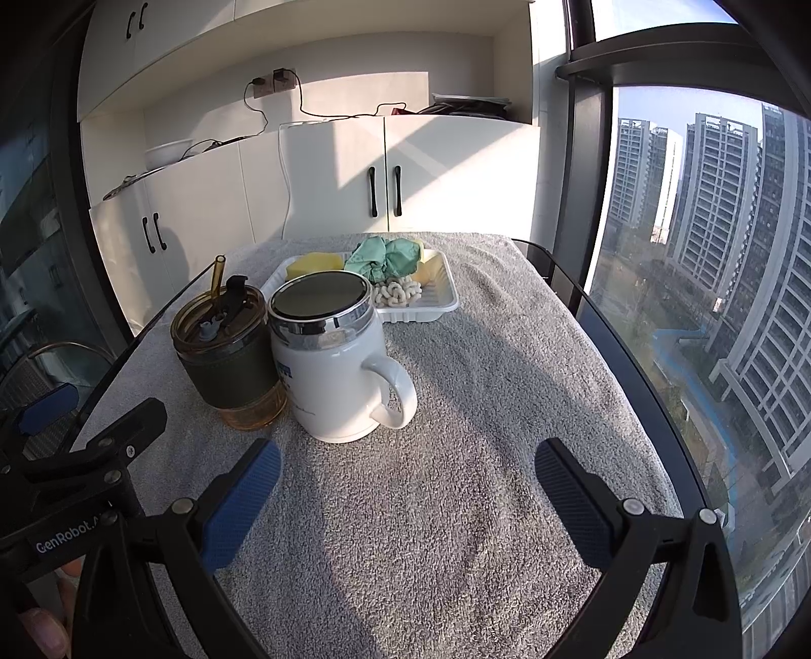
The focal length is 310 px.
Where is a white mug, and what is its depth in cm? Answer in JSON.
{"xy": [336, 371], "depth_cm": 20.4}
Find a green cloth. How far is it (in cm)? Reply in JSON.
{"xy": [378, 259], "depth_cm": 37.5}
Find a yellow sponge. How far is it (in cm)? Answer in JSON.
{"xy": [317, 261], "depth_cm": 42.4}
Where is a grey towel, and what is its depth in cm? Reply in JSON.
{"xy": [424, 539], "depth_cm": 18.6}
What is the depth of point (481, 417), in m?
0.27
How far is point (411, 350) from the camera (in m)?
0.35
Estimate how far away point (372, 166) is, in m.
0.66
